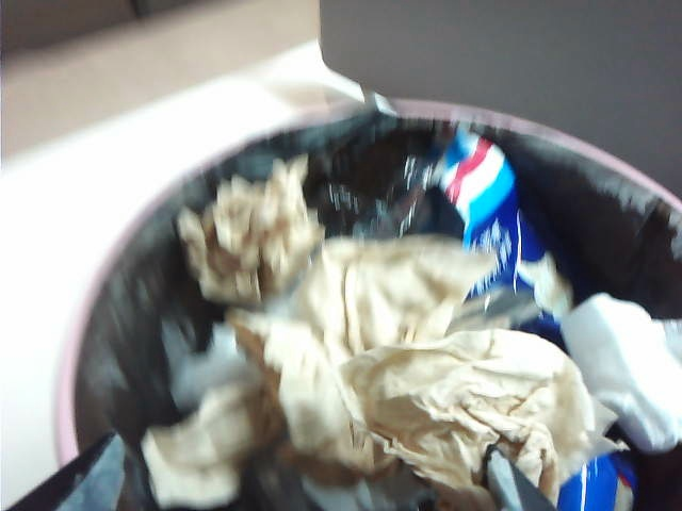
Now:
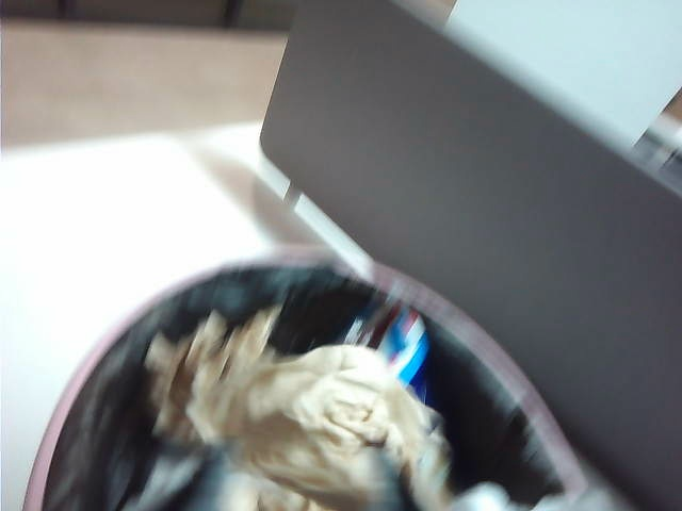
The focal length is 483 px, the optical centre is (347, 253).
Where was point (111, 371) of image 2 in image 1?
[141, 252]
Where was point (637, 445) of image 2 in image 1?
out of view
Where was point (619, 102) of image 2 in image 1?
out of view
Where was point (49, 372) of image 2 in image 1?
hidden
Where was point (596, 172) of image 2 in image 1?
out of view
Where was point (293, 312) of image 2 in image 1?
[345, 170]
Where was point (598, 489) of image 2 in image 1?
out of view
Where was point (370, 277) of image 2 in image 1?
[430, 111]
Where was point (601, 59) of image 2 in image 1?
out of view
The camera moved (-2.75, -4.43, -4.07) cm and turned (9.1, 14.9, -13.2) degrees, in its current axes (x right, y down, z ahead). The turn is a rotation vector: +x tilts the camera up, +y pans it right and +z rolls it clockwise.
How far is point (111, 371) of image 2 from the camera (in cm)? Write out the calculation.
In image 1: (141, 252)
Lens distortion: small
Without the rotation = (141, 252) rotated by (-9.1, -14.9, 13.2) degrees = (-33, 264)
Parallax in x = -33 - 111 = -144 px
Pixels from centre = -33 - 347 = -380 px
Depth = (focal length * move right - pixels from centre * move ahead) / parallax = (483 * (-2.75) - (-380) * (-4.07)) / (-144) = (-1328.25 - 1546.6) / (-144) = -2874.85 / (-144) = 20.0 cm
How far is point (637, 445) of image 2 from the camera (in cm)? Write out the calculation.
In image 1: out of view, so can't triangulate
Depth by eye: about 55.5 cm
